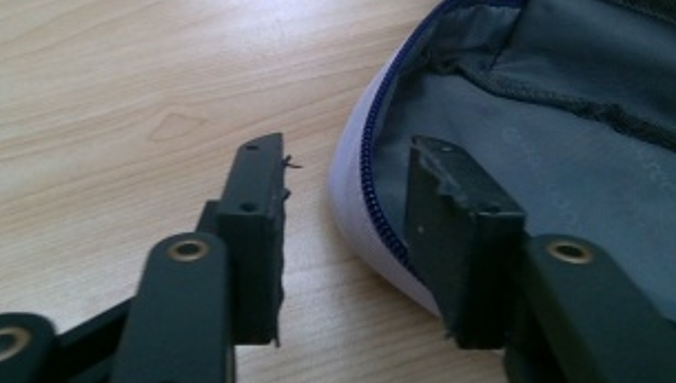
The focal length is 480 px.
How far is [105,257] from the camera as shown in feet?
0.49

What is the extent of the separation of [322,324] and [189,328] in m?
0.09

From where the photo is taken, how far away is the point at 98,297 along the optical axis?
5.70 inches

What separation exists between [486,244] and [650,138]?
0.15 m

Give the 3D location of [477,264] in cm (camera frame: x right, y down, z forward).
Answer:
(2.2, 1.1, 7.9)

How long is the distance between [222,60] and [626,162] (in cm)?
15.8

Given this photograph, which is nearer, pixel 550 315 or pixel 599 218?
pixel 550 315

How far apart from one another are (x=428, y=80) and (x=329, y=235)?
0.253 feet

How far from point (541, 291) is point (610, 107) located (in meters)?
0.15

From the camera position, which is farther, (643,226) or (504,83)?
(504,83)

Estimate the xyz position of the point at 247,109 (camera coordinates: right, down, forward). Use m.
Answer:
(-0.035, -0.031, 0.181)

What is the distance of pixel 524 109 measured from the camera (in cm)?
19.1

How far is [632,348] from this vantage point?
0.06m

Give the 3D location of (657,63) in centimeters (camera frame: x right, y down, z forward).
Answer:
(11.3, -4.6, 17.8)

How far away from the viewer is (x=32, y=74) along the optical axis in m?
0.18

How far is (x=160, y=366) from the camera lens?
5.3 centimetres

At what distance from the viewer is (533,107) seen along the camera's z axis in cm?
19.2

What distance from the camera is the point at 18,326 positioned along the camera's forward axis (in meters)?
0.06

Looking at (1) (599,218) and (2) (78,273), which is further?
(1) (599,218)

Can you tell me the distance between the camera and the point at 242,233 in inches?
3.06

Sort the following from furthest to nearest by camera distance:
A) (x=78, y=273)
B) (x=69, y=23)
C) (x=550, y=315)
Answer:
(x=69, y=23) > (x=78, y=273) > (x=550, y=315)

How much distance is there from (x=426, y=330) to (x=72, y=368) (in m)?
0.11

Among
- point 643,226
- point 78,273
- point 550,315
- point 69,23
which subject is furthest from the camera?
point 69,23
